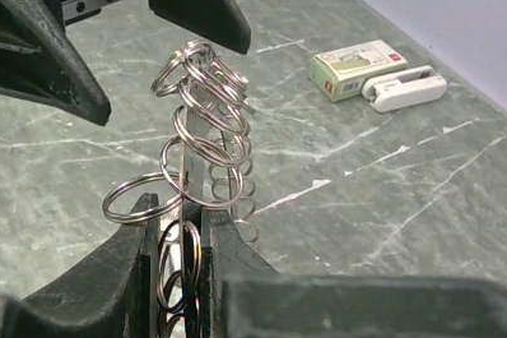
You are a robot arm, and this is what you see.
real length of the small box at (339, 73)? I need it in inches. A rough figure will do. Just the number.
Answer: 5
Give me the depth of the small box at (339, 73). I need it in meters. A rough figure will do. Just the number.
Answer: 0.60
